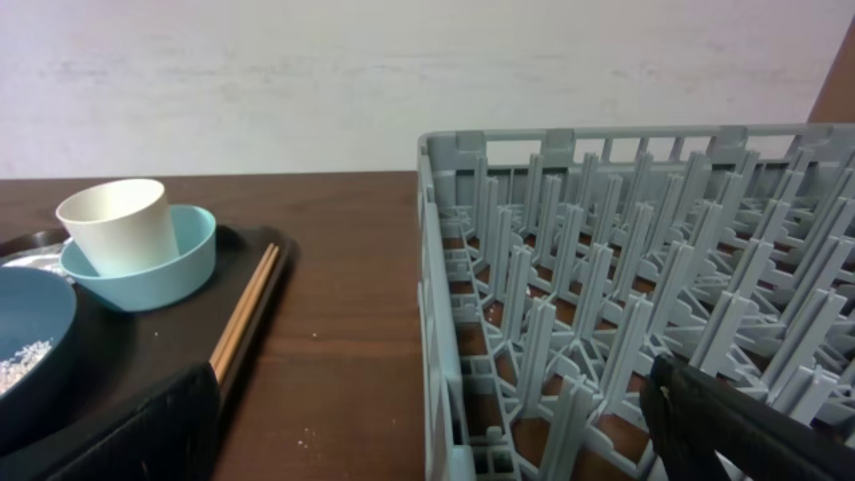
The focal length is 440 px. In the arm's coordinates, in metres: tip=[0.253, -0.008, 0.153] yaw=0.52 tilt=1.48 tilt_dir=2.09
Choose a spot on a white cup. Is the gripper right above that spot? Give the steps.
White cup: at (138, 235)
Where the gripper would land: below the picture
Offset right in the picture: about -0.225 m
Offset up in the picture: about 0.225 m
Picture right, in the arm's axes = (cos(yaw), sin(yaw)) = (cos(0.52), sin(0.52)) = (0.868, 0.497)
Picture up, in the arm's axes = (-sin(yaw), cos(yaw)) = (-0.497, 0.868)
Move = offset right * picture right + offset up * picture up = -0.225 * (0.868, 0.497) + 0.225 * (-0.497, 0.868) = (-0.307, 0.083) m
New position = tip + move = (0.253, -0.008) + (-0.307, 0.083) = (-0.054, 0.075) m
Distance to move = sqrt((-0.307)^2 + 0.083^2) = 0.318 m
Lined up (within 0.02 m)? 0.318 >= 0.02, so no
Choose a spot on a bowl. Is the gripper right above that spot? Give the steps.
Bowl: at (147, 289)
Where the gripper would land: below the picture
Offset right in the picture: about -0.226 m
Offset up in the picture: about 0.213 m
Picture right, in the arm's axes = (cos(yaw), sin(yaw)) = (cos(0.52), sin(0.52)) = (0.868, 0.497)
Picture up, in the arm's axes = (-sin(yaw), cos(yaw)) = (-0.497, 0.868)
Move = offset right * picture right + offset up * picture up = -0.226 * (0.868, 0.497) + 0.213 * (-0.497, 0.868) = (-0.302, 0.073) m
New position = tip + move = (0.253, -0.008) + (-0.302, 0.073) = (-0.049, 0.065) m
Distance to move = sqrt((-0.302)^2 + 0.073^2) = 0.311 m
Lined up (within 0.02 m)? 0.311 >= 0.02, so no
